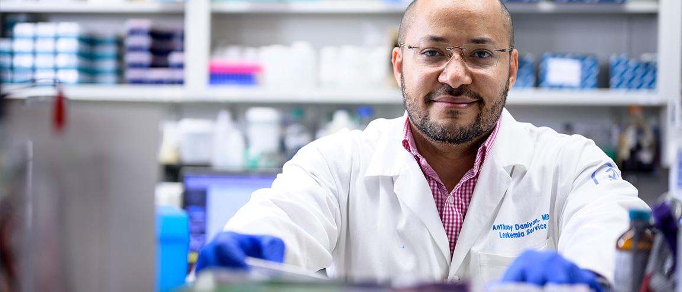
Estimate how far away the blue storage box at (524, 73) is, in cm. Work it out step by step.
Opposite edges: (529, 53), (523, 88)
Actual span ~ 17.0 cm
Apparent span = sqrt((529 - 523)**2 + (88 - 53)**2) = 36 px
Focal length ~ 680 px
Depth = focal length * actual span / apparent span = 680 * 17.0 / 36 = 321.1 cm
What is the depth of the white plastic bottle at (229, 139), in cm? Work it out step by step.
Opposite edges: (227, 109), (227, 169)
Actual span ~ 30.2 cm
Apparent span = 169 - 109 = 60 px
Depth = focal length * actual span / apparent span = 680 * 30.2 / 60 = 342.3 cm
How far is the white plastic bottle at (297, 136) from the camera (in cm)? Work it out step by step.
Opposite edges: (291, 108), (291, 157)
Actual span ~ 24.5 cm
Apparent span = 157 - 108 = 49 px
Depth = focal length * actual span / apparent span = 680 * 24.5 / 49 = 340.0 cm
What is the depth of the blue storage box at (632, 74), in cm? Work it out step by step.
Opposite edges: (608, 72), (657, 72)
Actual span ~ 22.9 cm
Apparent span = 657 - 608 = 49 px
Depth = focal length * actual span / apparent span = 680 * 22.9 / 49 = 317.8 cm
